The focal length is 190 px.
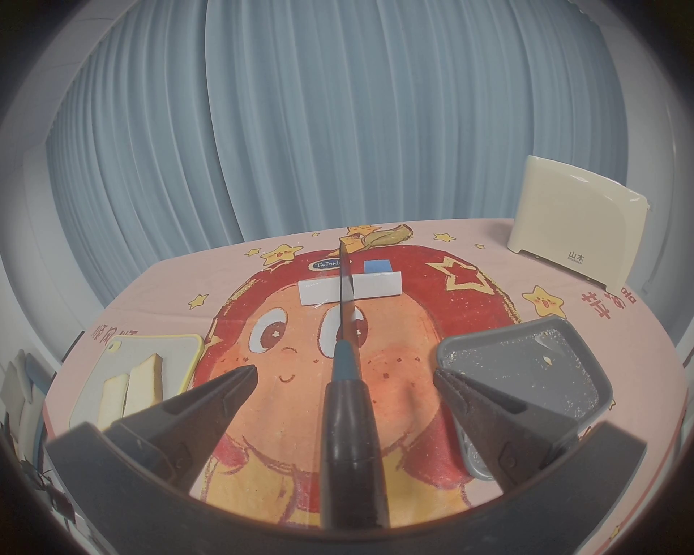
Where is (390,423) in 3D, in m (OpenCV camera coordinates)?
(0.029, 0.097, 0.104)

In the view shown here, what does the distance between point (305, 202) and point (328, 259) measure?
0.69 metres

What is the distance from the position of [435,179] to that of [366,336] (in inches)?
34.77

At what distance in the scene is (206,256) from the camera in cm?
39.8

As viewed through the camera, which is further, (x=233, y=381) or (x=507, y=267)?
(x=507, y=267)

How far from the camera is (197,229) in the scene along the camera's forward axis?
90.0cm

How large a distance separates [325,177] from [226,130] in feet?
1.71

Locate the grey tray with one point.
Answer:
(528, 369)

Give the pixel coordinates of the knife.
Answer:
(347, 348)

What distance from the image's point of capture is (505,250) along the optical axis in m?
0.26

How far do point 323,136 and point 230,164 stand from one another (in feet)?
1.46

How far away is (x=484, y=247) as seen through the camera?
274mm

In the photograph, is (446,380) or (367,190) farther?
(367,190)

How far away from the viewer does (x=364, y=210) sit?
2.825ft

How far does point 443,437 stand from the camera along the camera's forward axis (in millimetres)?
89

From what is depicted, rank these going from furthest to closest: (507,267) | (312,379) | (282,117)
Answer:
(282,117) > (507,267) > (312,379)

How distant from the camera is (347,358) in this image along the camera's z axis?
86 mm

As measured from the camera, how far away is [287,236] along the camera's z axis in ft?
1.35

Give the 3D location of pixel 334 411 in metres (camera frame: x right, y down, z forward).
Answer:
(-0.005, 0.051, 0.063)
